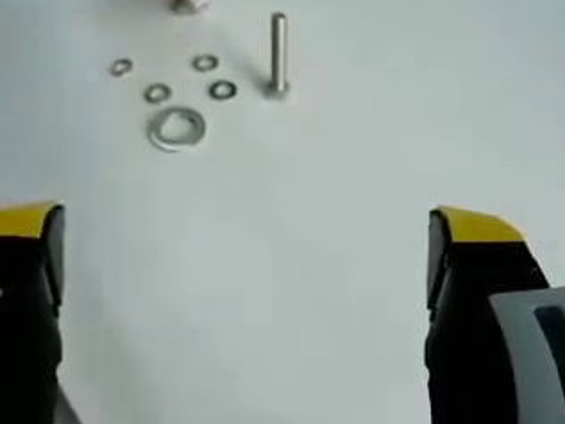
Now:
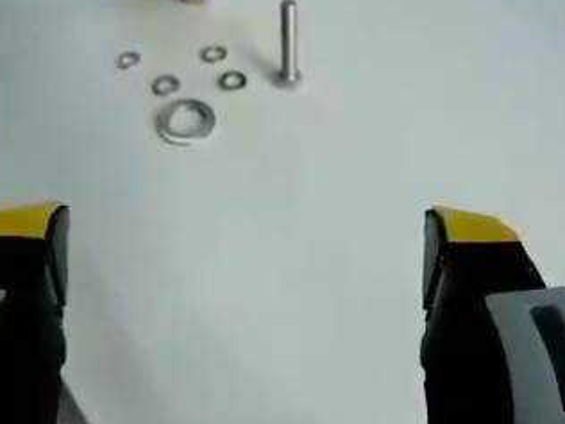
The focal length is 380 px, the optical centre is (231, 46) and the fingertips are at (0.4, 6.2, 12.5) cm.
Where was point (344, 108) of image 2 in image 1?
[331, 119]
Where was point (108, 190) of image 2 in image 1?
[101, 194]
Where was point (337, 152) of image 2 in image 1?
[323, 162]
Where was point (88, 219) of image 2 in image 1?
[83, 221]
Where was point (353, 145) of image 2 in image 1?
[339, 155]
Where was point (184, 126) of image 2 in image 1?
[175, 133]
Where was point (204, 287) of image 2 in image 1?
[193, 288]
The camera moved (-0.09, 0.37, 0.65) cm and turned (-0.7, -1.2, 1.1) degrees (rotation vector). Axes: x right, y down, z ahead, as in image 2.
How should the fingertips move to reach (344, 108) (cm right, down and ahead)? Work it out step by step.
Match in image 1: (331, 119)
Lens distortion: small
Without the rotation = (331, 119) rotated by (0.7, 1.2, -1.1) degrees = (341, 113)
Disparity in y = 113 - 108 = 5 px, too small to triangulate
Depth: about 22.4 cm
Right of the camera: about 6.9 cm
Down from the camera: about 3.8 cm
From the fingertips = (right, down, depth) - fingertips = (6.9, 3.8, 22.4) - (0.4, 6.2, 12.5) = (6.5, -2.4, 9.9) cm
Between the fingers? no
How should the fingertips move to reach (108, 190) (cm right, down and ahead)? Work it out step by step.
Match in image 1: (101, 194)
Lens distortion: too large to triangulate
Depth: about 18.9 cm
Right of the camera: about -6.7 cm
Down from the camera: about 7.8 cm
From the fingertips = (right, down, depth) - fingertips = (-6.7, 7.8, 18.9) - (0.4, 6.2, 12.5) = (-7.1, 1.6, 6.4) cm
Between the fingers? no
